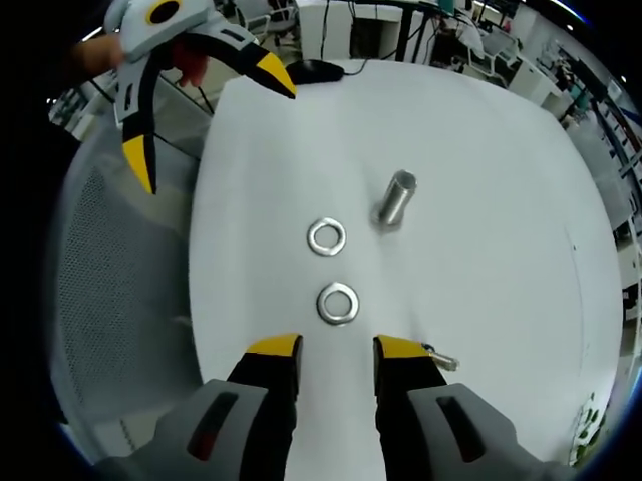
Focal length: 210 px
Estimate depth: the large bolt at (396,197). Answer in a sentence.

The large bolt at (396,197) sits about 14.9cm away.

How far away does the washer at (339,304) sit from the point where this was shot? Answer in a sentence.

Its depth is about 17.7cm.

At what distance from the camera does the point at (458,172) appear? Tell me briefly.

Approximately 22.1cm.

